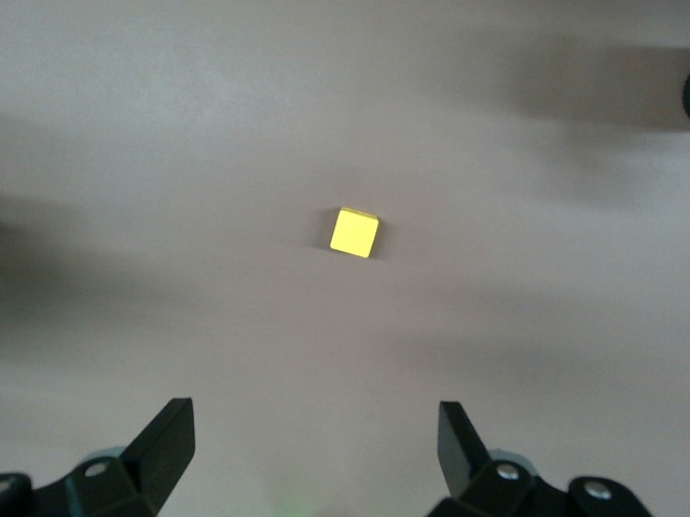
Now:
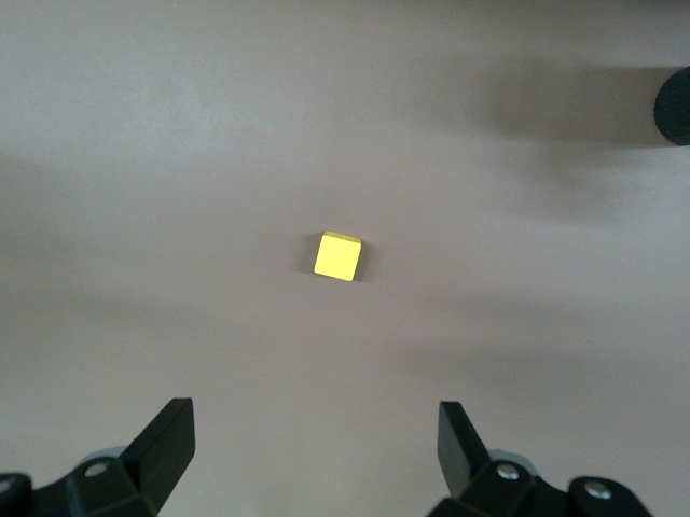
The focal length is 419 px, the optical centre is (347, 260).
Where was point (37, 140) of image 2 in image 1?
[49, 104]
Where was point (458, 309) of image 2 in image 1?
[472, 290]
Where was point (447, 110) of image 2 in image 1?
[471, 87]
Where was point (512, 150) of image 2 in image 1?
[535, 130]
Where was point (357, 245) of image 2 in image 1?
[374, 221]
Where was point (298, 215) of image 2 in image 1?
[314, 190]
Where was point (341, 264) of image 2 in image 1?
[357, 240]
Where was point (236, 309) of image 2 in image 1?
[249, 283]
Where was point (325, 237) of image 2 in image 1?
[342, 212]
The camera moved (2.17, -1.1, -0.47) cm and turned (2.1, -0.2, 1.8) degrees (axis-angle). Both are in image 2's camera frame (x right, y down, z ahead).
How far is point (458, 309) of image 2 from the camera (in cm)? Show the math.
Match in image 1: (472, 290)
Lens distortion: small
With the camera's turn undone = (472, 290) rotated by (-2.1, 0.2, -1.8) degrees = (475, 302)
Disparity in x = 475 - 458 = 17 px
Pixels from centre = 475 - 347 = 128 px
Depth = (focal length * move right - pixels from centre * move ahead) / disparity = (419 * 2.17 - 128 * (-0.47)) / 17 = (909.23 - (-60.16)) / 17 = 969.39 / 17 = 57.0 cm
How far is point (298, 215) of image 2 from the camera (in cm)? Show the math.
Match in image 1: (314, 190)
Lens distortion: small
With the camera's turn undone = (314, 190) rotated by (-2.1, 0.2, -1.8) degrees = (314, 207)
Disparity in x = 314 - 298 = 16 px
Pixels from centre = 314 - 347 = -33 px
Depth = (focal length * move right - pixels from centre * move ahead) / disparity = (419 * 2.17 - (-33) * (-0.47)) / 16 = (909.23 - 15.51) / 16 = 893.72 / 16 = 55.9 cm
